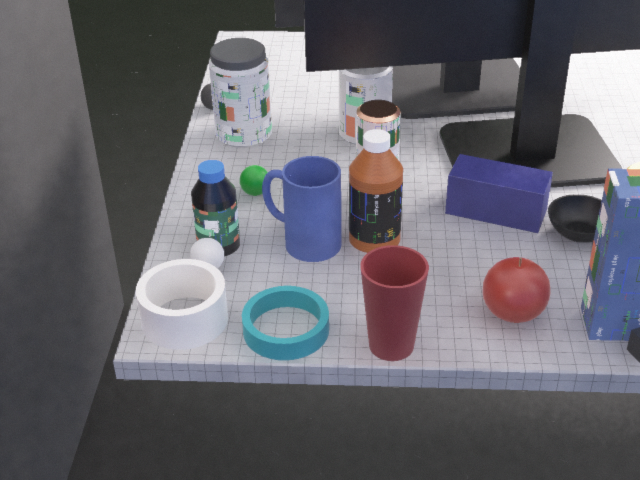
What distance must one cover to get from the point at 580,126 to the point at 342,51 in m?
0.39

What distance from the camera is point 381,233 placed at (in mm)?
1132

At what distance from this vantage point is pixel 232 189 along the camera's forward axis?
1117 millimetres

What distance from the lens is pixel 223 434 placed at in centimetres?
176.7

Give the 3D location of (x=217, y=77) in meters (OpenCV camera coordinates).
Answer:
(-0.137, -0.217, 1.286)

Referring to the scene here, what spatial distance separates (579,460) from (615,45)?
802 mm

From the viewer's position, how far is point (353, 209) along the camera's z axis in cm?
112.8

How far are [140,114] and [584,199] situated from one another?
1764mm

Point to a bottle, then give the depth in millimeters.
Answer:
[375,194], 1098 millimeters

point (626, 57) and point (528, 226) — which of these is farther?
point (626, 57)

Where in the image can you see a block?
(498,193)

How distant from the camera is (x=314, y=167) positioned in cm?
113.5

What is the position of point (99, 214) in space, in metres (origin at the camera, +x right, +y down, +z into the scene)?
(-0.427, -0.049, 1.861)

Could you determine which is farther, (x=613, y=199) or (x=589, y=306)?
(x=589, y=306)

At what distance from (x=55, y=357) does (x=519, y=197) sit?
2.826 ft

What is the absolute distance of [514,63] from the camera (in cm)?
151.5

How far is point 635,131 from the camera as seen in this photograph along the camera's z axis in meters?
1.36

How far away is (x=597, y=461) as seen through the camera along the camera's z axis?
170.3cm

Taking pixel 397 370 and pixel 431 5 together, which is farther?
pixel 431 5
